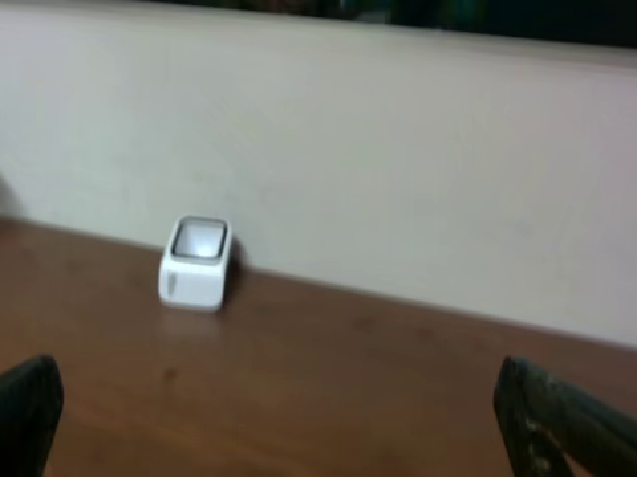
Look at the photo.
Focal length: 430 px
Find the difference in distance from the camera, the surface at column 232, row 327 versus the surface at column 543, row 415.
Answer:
around 48cm
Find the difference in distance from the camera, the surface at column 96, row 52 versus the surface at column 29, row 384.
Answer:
around 52cm
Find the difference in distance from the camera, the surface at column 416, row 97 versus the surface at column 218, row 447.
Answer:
around 17cm
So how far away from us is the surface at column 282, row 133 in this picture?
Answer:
around 61cm
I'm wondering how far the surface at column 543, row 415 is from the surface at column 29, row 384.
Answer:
around 10cm
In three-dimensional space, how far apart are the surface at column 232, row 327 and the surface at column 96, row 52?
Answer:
around 45cm
